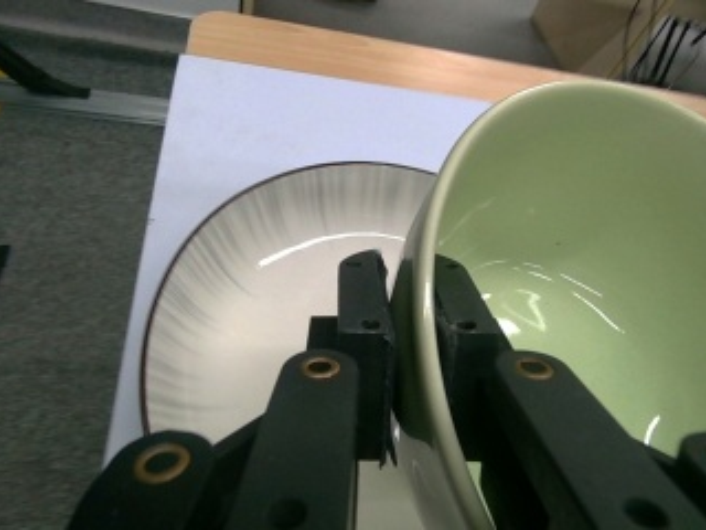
Point to a bowl, then give the depth in meters. (629,288), 0.140 metres
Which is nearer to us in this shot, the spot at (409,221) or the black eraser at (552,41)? no black eraser visible
